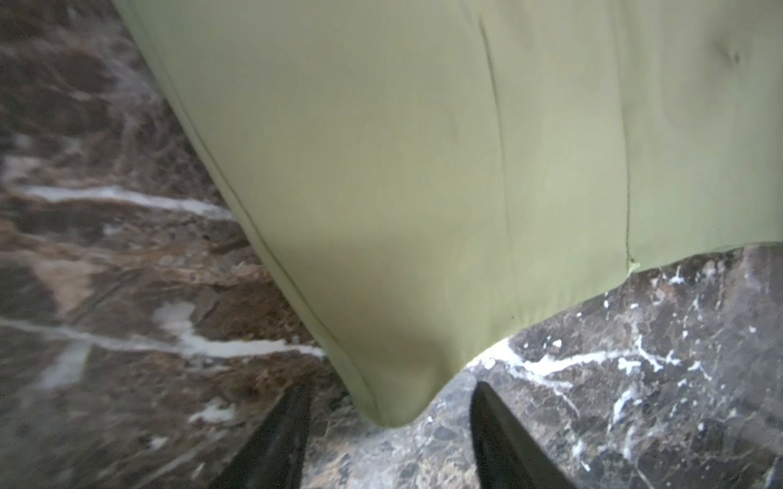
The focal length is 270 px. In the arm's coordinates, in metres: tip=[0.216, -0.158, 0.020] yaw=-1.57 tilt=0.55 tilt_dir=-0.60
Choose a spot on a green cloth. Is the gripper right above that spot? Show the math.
Green cloth: at (458, 158)
Spot straight below the gripper: (376, 386)
Offset right in the image ≈ 0.031 m
Offset up in the image ≈ 0.081 m
Image right, in the arm's axes = (cos(yaw), sin(yaw)) = (cos(-1.57), sin(-1.57)) = (0.001, -1.000)
Image up, in the arm's axes = (-sin(yaw), cos(yaw)) = (1.000, 0.001)
Move = offset right · image right + offset up · image up = 0.031 · (0.001, -1.000) + 0.081 · (1.000, 0.001) = (0.081, -0.031) m
New position = tip + move = (0.216, -0.158) + (0.081, -0.031) = (0.297, -0.189) m
Distance to move = √(0.081² + (-0.031)²) = 0.087 m
Lined up (within 0.02 m)? 0.087 ≥ 0.02, so no
